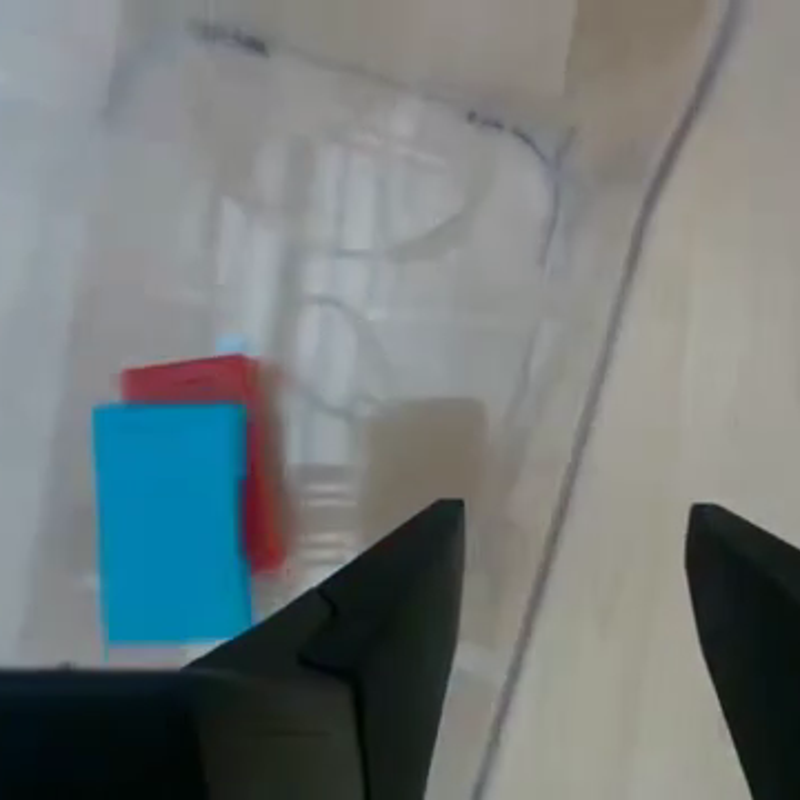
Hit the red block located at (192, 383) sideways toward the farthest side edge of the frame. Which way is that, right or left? right
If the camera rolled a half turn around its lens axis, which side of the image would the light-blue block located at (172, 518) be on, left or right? right
